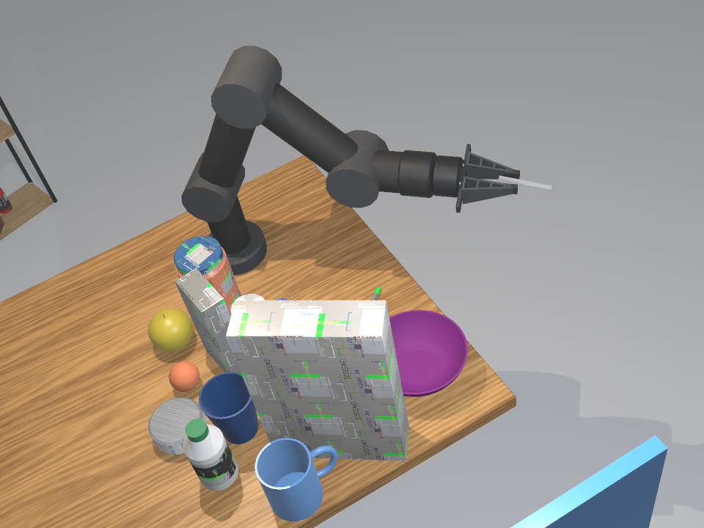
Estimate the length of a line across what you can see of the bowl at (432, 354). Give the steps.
Actual span ≈ 13.0 cm
Endpoints: (424, 310), (439, 390)
Span in the image = √((439 − 424)² + (390 − 310)²) = 81 px
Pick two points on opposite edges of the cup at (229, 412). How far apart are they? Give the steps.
Actual span ≈ 10.8 cm
Endpoints: (214, 376), (242, 443)
Span in the image = √((242 − 214)² + (443 − 376)²) = 73 px
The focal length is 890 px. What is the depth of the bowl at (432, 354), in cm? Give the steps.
Depth = focal length × actual span / span in the image = 890 × 13.0 / 81 = 142.8 cm
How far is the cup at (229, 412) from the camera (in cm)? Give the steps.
Depth = focal length × actual span / span in the image = 890 × 10.8 / 73 = 131.7 cm
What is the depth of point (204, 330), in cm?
135.9
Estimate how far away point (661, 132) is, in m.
2.93
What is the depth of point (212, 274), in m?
1.40
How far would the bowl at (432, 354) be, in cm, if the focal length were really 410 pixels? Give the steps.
Depth = focal length × actual span / span in the image = 410 × 13.0 / 81 = 65.8 cm
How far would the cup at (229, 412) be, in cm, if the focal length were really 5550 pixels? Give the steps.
Depth = focal length × actual span / span in the image = 5550 × 10.8 / 73 = 821.1 cm
